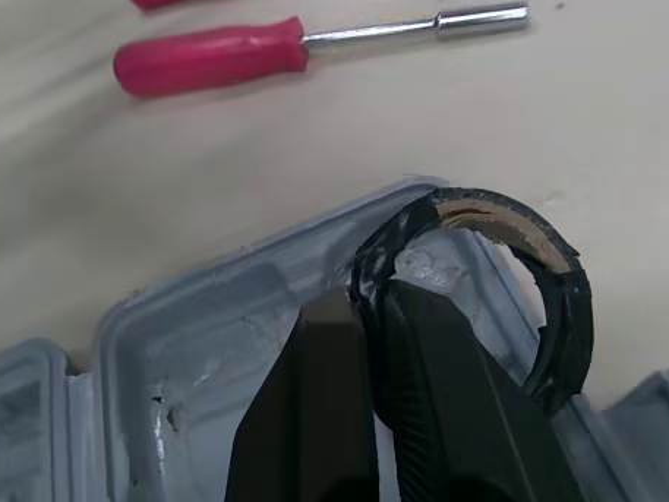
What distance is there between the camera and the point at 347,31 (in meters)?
0.250

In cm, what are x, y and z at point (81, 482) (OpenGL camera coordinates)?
(-7.2, -6.6, -15.9)

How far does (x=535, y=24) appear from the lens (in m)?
0.235

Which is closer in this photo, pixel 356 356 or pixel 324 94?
pixel 356 356

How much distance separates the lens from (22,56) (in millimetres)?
330

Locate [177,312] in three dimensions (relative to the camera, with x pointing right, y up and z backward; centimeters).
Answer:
(-5.0, -2.0, -17.9)

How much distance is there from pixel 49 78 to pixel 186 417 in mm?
230

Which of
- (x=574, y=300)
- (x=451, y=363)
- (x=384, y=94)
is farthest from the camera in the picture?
(x=384, y=94)

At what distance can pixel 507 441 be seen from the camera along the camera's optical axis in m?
0.061

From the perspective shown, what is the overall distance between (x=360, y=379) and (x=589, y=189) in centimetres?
15.5

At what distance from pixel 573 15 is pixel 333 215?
0.143 meters

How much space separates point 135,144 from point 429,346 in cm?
22.8

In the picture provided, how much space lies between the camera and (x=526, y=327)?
153 mm

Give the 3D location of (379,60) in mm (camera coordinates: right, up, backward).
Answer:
(19, 82, -246)

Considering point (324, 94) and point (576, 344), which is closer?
point (576, 344)

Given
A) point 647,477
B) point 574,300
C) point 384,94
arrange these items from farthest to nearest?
point 384,94 → point 647,477 → point 574,300

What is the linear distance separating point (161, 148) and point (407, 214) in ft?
0.626

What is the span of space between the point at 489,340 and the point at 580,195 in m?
0.070

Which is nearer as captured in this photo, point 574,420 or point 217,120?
point 574,420

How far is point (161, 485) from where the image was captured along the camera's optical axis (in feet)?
0.548

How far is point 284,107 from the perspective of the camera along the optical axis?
248 mm

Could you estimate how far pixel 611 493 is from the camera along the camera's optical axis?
12.4 centimetres

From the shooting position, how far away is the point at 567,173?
0.201m
